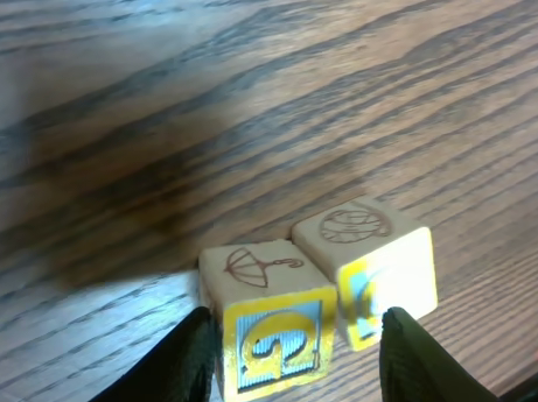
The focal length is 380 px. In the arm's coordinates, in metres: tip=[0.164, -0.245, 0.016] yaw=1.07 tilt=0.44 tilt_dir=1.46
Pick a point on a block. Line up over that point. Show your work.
Block: pixel (368, 245)
Going straight down, the gripper lands at: (289, 328)
Gap right in the picture: about 0.024 m
Gap up in the picture: about 0.017 m
Picture right, in the arm's axes = (cos(yaw), sin(yaw)) = (cos(1.07), sin(1.07)) = (0.480, 0.877)
Picture up, in the arm's axes = (-sin(yaw), cos(yaw)) = (-0.877, 0.480)
Move = gap right * picture right + gap up * picture up = 0.024 * (0.480, 0.877) + 0.017 * (-0.877, 0.480) = (-0.003, 0.029) m
Target = tip + move = (0.164, -0.245) + (-0.003, 0.029) = (0.161, -0.216) m
Length of the move = sqrt((-0.003)^2 + 0.029^2) = 0.029 m
Lined up before moving (within 0.02 m)? 0.029 >= 0.02, so no
